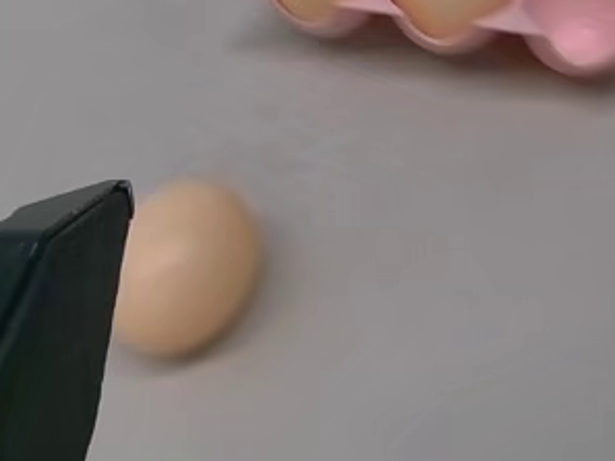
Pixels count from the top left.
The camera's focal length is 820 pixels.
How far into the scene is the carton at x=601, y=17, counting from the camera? 25.1 centimetres
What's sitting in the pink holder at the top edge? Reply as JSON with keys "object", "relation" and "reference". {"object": "brown eggs", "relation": "in", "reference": "pink carton"}
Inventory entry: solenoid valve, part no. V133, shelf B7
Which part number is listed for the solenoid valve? The solenoid valve's part number is V133.
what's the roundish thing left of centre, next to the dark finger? It's a brown egg.
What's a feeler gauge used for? A feeler gauge is used to measure small gaps between two parts.
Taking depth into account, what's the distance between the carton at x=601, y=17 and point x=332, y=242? 11.6 centimetres
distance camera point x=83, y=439 8.6 centimetres
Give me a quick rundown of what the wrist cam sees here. A brown egg lies on a plain grey surface, right beside a dark gripper finger at the left edge. Part of a pink egg carton with brown eggs in it shows at the top right. The image is a bit blurry.
